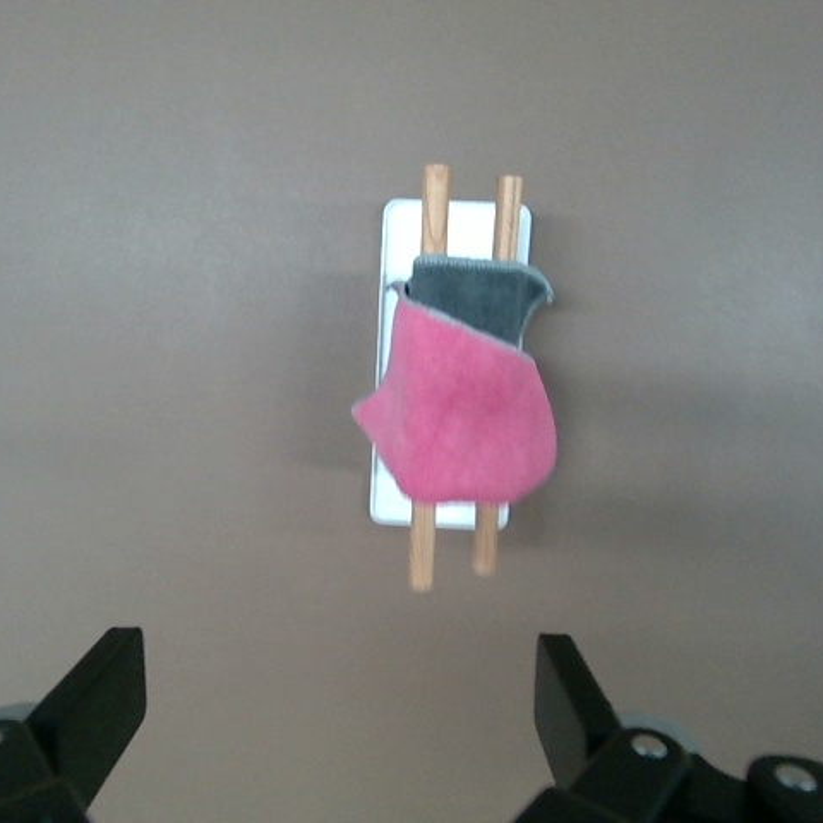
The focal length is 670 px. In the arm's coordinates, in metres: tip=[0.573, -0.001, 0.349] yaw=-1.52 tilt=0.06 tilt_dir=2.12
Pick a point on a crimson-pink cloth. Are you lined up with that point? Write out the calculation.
Crimson-pink cloth: at (456, 419)
Going straight down, the gripper lands at: (388, 478)
Gap right in the picture ≈ 0.040 m
Gap up in the picture ≈ 0.036 m
Picture right, in the arm's axes = (cos(yaw), sin(yaw)) = (cos(-1.52), sin(-1.52)) = (0.051, -0.999)
Picture up, in the arm's axes = (-sin(yaw), cos(yaw)) = (0.999, 0.051)
Move = gap right * picture right + gap up * picture up = 0.040 * (0.051, -0.999) + 0.036 * (0.999, 0.051) = (0.038, -0.038) m
Goal = tip + move = (0.573, -0.001) + (0.038, -0.038) = (0.611, -0.039) m
Length of the move = sqrt(0.038^2 + (-0.038)^2) = 0.054 m
Lined up (within 0.02 m)? 0.054 >= 0.02, so no
